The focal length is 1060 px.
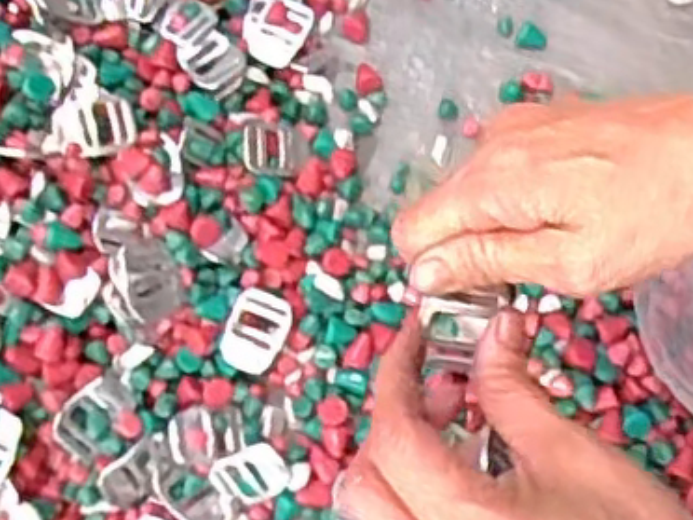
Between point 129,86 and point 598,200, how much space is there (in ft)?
1.079

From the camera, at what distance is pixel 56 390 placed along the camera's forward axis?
517mm

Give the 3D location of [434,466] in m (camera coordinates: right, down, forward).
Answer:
(0.024, 0.057, 0.291)

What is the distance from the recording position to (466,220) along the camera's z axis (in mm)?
319

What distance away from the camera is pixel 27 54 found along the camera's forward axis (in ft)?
1.723

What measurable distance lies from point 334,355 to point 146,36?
0.197m

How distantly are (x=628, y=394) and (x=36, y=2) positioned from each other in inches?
13.85

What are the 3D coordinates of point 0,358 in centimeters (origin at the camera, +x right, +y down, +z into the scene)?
(-16.3, 4.7, 51.2)

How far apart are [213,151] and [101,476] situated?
0.172 metres

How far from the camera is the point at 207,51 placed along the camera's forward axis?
0.568 metres

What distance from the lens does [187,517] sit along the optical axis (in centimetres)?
53.3

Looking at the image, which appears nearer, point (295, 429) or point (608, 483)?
point (608, 483)

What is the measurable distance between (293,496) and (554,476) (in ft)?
0.834

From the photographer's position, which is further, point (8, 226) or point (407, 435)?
point (8, 226)

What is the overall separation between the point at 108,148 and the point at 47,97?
3.8 cm

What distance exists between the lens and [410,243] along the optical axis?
0.333 meters

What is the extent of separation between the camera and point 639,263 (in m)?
0.299

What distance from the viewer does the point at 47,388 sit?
515 mm

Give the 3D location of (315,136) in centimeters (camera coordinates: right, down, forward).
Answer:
(-1.7, -6.7, 57.7)

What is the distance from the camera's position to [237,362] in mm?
537

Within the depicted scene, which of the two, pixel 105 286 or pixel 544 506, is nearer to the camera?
pixel 544 506
